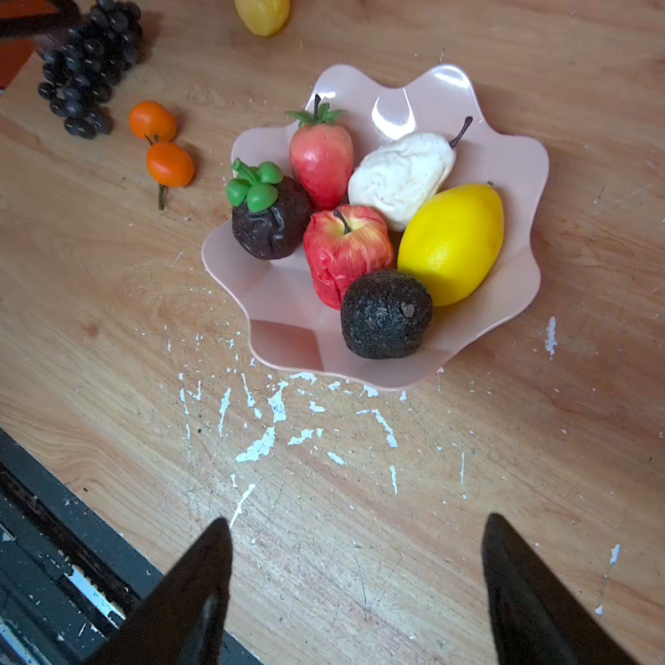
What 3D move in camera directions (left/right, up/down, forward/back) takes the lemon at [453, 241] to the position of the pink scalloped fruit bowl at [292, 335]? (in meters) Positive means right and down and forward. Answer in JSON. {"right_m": -0.11, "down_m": 0.06, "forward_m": 0.04}
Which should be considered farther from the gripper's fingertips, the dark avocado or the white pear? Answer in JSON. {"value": "white pear"}
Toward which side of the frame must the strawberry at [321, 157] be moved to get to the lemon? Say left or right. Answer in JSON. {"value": "right"}
